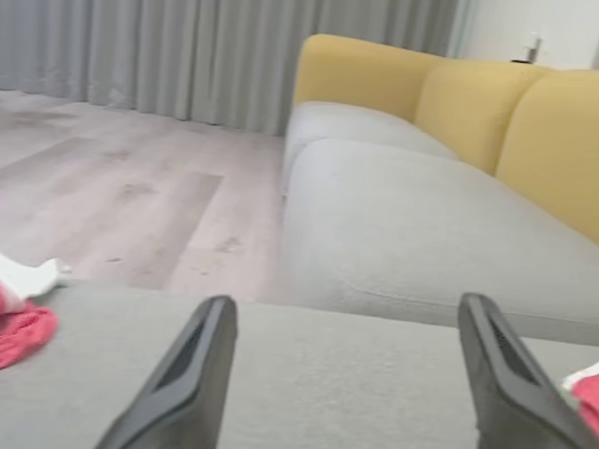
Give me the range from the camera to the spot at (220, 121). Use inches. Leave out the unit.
150.9

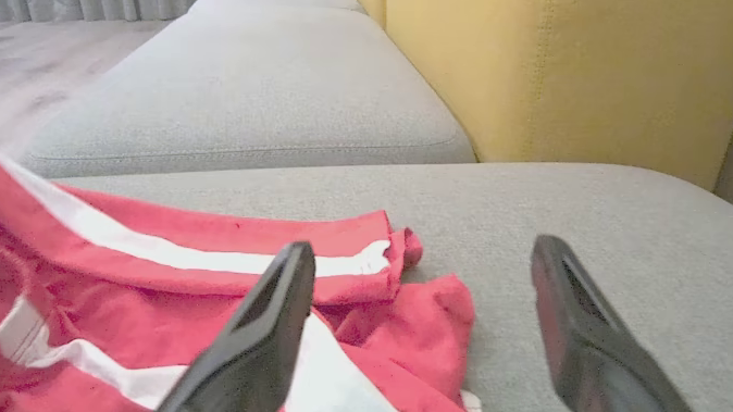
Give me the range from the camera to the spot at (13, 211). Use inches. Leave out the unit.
11.0

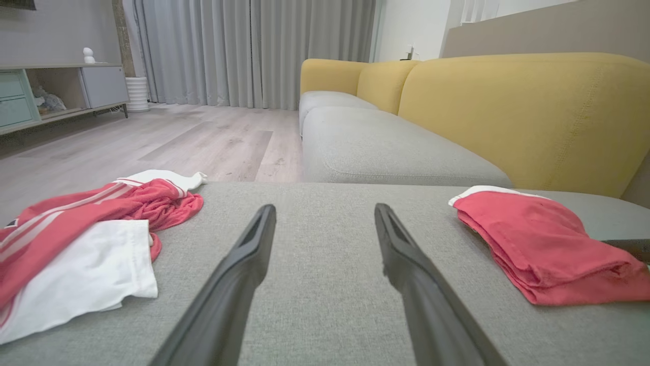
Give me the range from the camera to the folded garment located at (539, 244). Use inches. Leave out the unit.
9.7

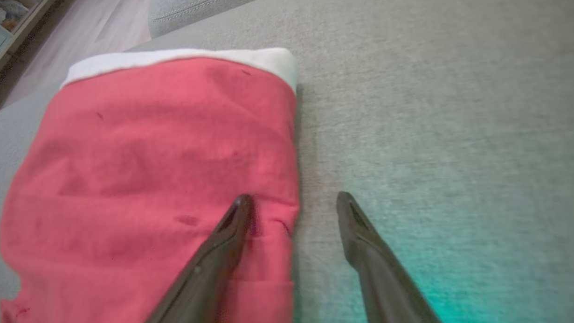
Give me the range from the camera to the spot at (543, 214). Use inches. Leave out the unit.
2.9

